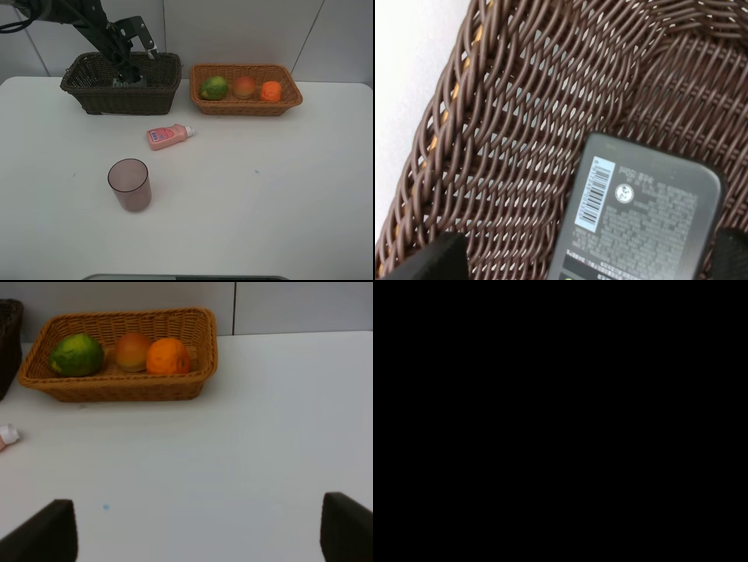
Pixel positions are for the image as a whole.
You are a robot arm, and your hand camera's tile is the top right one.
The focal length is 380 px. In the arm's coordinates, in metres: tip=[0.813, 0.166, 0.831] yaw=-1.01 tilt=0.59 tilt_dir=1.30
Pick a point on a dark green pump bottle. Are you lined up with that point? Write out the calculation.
Dark green pump bottle: pixel (643, 217)
Spot straight below the gripper: (627, 222)
Offset right in the image ≈ 0.007 m
Offset up in the image ≈ 0.002 m
Image right, in the arm's axes = (cos(yaw), sin(yaw)) = (cos(-1.01), sin(-1.01)) = (0.532, -0.847)
Image up, in the arm's axes = (-sin(yaw), cos(yaw)) = (0.847, 0.532)
Move = offset right · image right + offset up · image up = 0.007 · (0.532, -0.847) + 0.002 · (0.847, 0.532) = (0.005, -0.005) m
New position = tip + move = (0.813, 0.166) + (0.005, -0.005) = (0.818, 0.161) m
Length of the move = √(0.005² + (-0.005)²) = 0.007 m
Lined up (within 0.02 m)? 0.007 < 0.02, so yes
